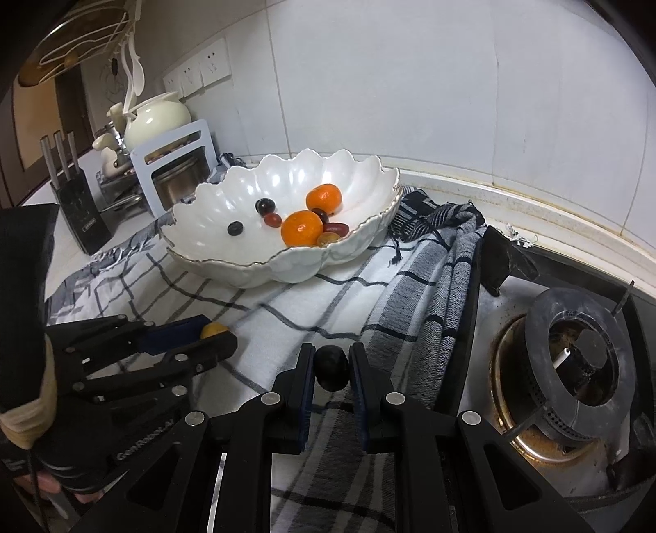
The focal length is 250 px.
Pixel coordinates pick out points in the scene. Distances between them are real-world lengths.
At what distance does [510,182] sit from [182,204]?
453 millimetres

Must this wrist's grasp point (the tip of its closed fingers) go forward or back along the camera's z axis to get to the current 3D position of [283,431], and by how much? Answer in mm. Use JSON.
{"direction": "back", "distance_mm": 65}

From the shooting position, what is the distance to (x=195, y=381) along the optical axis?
17.6 centimetres

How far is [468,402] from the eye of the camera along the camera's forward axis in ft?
0.449

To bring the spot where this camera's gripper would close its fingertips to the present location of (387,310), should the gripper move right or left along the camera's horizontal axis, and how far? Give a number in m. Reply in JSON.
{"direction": "right", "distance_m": 0.042}

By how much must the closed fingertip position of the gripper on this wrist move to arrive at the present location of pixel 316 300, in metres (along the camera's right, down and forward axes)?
(-0.015, -0.020, 0.099)

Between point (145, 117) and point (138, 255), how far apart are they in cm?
28.1

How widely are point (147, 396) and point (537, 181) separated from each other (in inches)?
17.34

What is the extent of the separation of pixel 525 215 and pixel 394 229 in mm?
203

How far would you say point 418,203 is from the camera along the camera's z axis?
0.987ft

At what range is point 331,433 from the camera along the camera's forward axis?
13.1 centimetres

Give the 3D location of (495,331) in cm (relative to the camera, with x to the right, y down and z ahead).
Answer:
(13.3, 4.0, 17.0)

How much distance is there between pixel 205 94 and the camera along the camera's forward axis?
0.382m

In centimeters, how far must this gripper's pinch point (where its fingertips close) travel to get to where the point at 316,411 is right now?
5.7

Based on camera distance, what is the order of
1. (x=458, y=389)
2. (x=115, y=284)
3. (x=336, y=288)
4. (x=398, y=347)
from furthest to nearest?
(x=115, y=284), (x=336, y=288), (x=398, y=347), (x=458, y=389)

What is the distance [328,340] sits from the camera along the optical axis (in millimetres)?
193

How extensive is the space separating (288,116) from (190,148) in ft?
0.698

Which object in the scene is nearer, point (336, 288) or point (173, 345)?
point (173, 345)

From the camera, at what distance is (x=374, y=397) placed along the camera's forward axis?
7.9 centimetres

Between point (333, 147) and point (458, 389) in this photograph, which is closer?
point (458, 389)

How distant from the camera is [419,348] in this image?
143 millimetres

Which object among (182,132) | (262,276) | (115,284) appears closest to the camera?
(262,276)

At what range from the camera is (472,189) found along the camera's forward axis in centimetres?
29.5

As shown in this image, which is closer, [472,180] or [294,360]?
[294,360]

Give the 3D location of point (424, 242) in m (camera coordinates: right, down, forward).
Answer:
(0.096, -0.040, 0.248)

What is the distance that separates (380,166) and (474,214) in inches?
5.39

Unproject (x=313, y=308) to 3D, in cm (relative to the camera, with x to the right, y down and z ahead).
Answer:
(-1.6, 2.4, 22.1)
